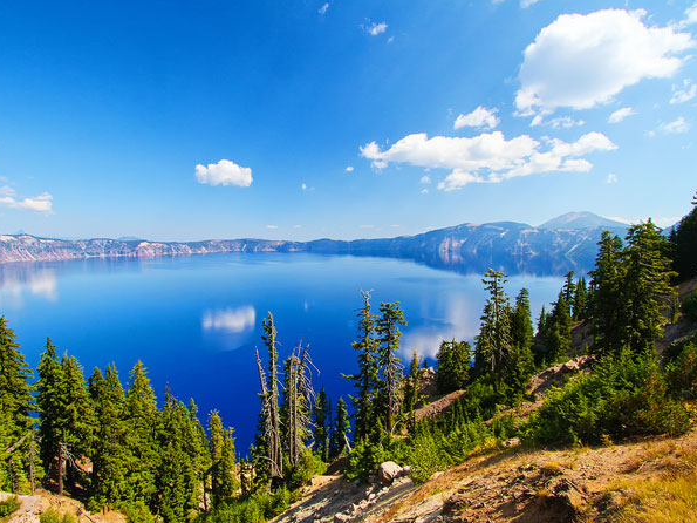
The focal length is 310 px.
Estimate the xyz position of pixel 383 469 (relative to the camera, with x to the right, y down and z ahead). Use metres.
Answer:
(1.47, 8.51, 12.72)

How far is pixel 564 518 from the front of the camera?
192 inches

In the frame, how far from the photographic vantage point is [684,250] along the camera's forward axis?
153 feet

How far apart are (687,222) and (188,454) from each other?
75.7 m

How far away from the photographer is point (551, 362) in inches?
1525

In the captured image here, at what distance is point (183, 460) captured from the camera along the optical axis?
30149 mm

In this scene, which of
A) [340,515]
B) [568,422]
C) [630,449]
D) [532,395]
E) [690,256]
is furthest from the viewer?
[690,256]

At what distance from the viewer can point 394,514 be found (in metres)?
8.92

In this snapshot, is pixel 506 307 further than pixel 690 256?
No

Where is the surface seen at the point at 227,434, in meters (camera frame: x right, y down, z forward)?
(-16.12, 23.36, 42.30)

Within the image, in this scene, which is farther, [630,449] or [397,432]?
[397,432]

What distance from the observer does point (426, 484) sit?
9.81 meters

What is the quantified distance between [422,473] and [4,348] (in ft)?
107

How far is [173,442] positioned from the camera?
100 feet

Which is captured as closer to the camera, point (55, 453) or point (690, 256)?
point (55, 453)

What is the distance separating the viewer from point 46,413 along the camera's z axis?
26628 millimetres

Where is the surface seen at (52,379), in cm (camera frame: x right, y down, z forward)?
(-2423, 971, 2601)

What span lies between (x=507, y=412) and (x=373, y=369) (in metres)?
9.04

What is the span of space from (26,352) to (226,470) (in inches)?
3230

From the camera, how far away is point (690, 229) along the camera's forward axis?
46.7 metres

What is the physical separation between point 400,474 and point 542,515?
8.32 metres

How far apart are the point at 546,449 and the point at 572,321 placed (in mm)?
54053

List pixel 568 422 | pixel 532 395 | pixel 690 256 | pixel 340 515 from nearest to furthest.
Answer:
pixel 568 422, pixel 340 515, pixel 532 395, pixel 690 256
